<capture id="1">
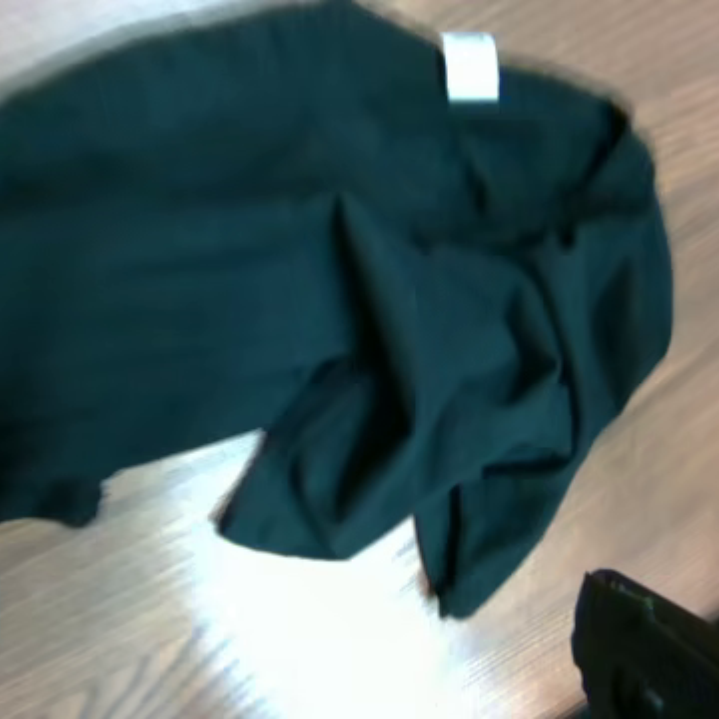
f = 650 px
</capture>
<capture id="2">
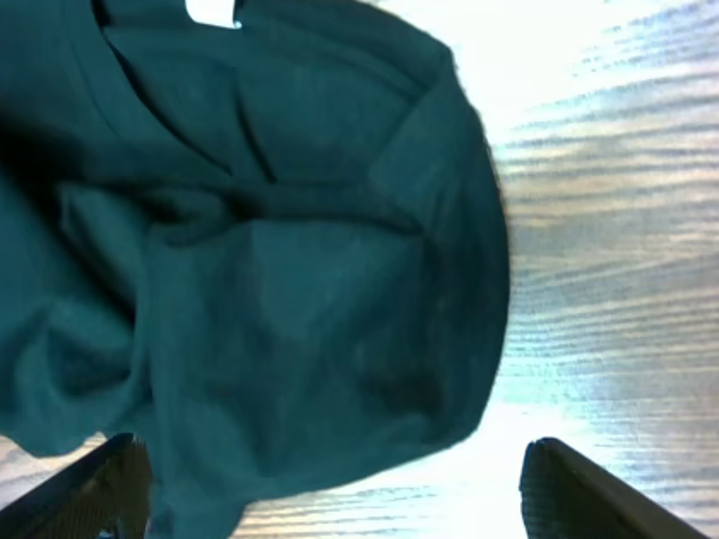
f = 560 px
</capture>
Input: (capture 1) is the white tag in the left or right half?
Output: right
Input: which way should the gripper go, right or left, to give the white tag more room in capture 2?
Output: right
